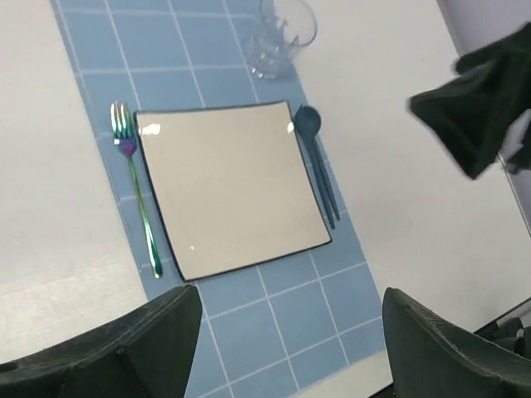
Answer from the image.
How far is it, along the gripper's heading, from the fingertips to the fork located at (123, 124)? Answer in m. Approx. 0.334 m
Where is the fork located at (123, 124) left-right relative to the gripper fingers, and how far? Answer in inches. Left by 8.5 in
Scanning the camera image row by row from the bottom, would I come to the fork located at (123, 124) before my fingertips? No
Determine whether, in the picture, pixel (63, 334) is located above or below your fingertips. Below
